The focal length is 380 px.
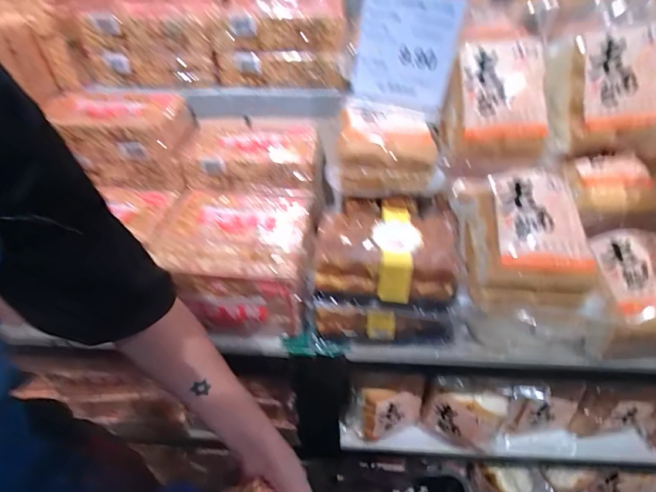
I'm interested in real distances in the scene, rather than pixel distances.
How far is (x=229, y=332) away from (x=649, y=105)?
2.349 ft

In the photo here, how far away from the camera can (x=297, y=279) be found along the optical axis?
1.672 feet

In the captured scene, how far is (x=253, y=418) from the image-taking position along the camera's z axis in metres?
0.427

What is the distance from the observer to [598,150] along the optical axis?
594mm

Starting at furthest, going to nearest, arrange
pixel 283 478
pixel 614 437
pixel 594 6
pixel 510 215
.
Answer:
pixel 614 437
pixel 594 6
pixel 510 215
pixel 283 478

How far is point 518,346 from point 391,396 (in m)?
0.264

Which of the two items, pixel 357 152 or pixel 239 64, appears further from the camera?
pixel 239 64

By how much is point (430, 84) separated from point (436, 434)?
69.9cm

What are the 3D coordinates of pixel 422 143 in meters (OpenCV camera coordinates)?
(0.140, -0.151, 0.555)

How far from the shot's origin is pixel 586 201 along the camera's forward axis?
0.620 m

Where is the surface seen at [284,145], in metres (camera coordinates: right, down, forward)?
(-0.080, -0.185, 0.692)

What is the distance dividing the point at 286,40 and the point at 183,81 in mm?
213

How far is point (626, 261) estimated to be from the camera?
0.547 metres

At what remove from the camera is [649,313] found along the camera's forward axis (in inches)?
20.67

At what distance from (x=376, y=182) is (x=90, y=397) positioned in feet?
2.306

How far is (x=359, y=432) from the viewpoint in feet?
2.679

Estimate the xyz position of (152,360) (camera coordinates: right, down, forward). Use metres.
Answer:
(-0.185, 0.120, 0.396)

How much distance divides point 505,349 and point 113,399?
746mm

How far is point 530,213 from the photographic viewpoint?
485mm

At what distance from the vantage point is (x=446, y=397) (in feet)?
2.358

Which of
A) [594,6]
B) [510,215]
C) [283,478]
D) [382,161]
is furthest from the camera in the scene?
[594,6]

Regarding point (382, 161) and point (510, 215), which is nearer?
point (510, 215)

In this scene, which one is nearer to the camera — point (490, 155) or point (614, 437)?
point (490, 155)
